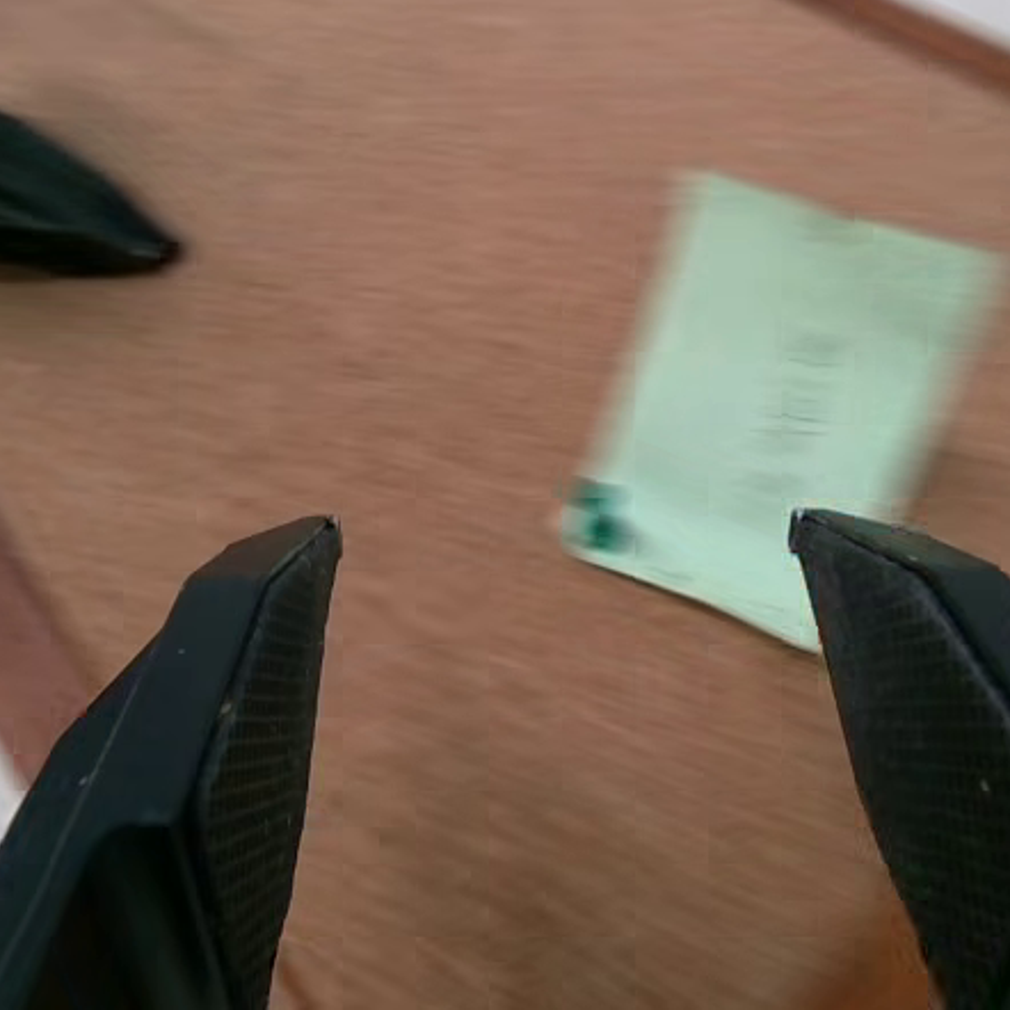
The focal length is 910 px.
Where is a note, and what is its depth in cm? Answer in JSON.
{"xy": [800, 405], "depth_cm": 16.5}
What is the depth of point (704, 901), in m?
0.13
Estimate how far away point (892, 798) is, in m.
0.08
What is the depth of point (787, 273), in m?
0.16
